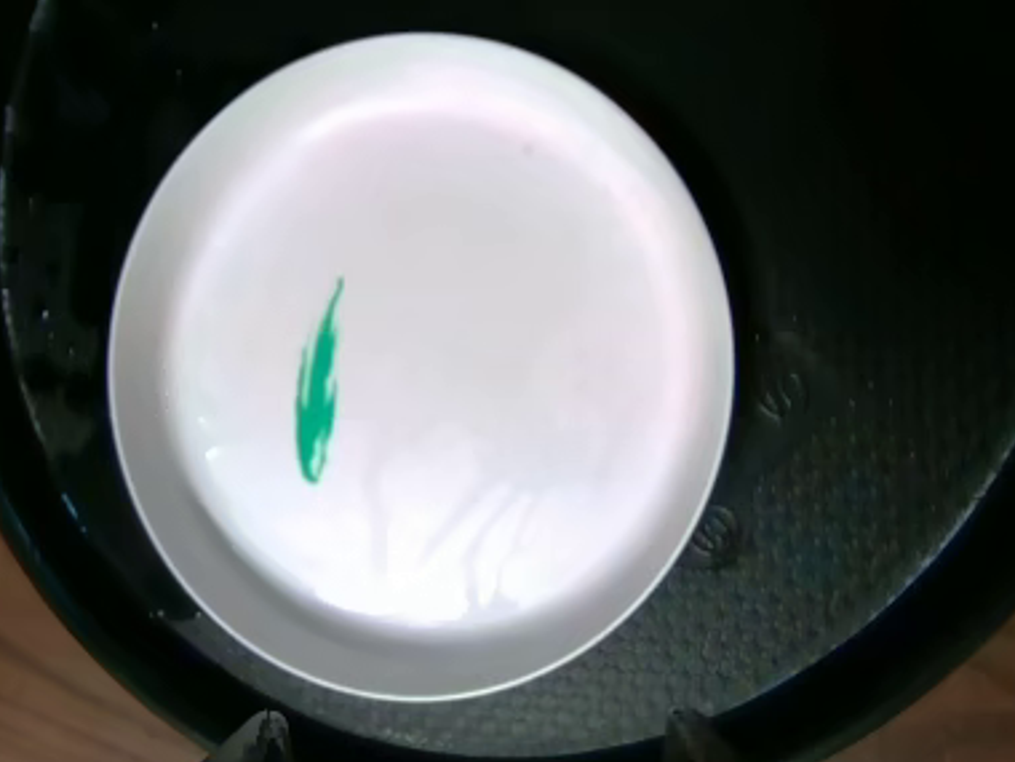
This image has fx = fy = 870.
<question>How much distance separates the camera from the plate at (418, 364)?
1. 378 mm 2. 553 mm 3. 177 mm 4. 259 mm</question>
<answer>4. 259 mm</answer>
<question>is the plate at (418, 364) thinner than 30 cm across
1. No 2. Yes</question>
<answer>2. Yes</answer>
